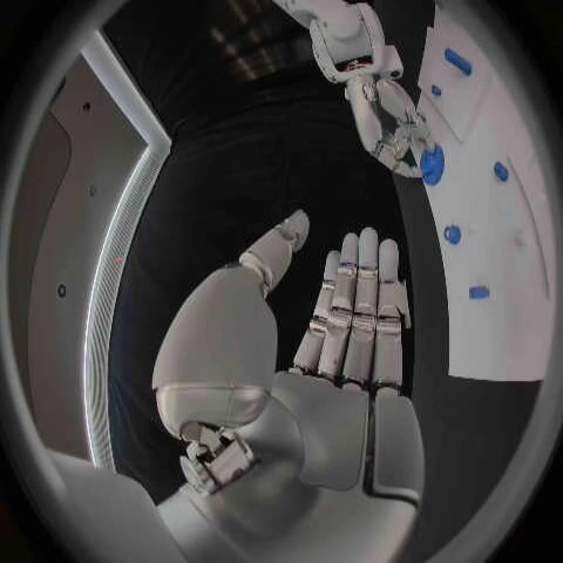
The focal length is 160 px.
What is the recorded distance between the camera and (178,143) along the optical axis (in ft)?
4.05
